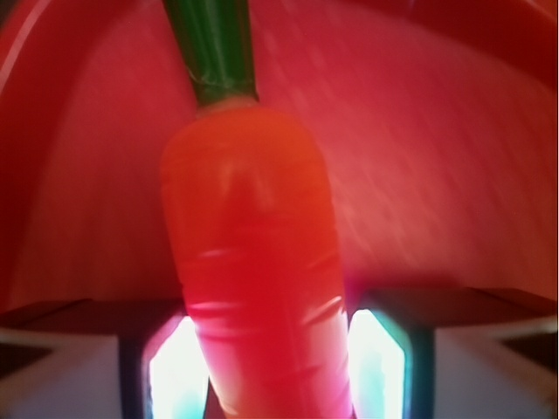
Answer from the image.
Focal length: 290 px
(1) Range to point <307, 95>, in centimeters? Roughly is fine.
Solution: About 7 centimeters
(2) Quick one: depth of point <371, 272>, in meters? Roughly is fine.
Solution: About 0.07 meters
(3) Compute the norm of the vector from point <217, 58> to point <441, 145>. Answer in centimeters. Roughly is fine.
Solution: About 6 centimeters
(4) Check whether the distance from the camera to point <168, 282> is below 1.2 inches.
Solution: No
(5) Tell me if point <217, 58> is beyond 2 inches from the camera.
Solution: Yes
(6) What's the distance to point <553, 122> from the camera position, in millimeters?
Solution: About 66 millimeters
